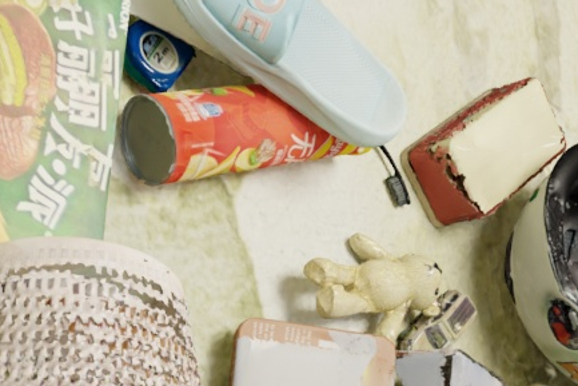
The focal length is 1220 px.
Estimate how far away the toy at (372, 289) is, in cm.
105.2
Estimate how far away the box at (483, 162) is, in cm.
117.1
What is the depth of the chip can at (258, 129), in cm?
98.2
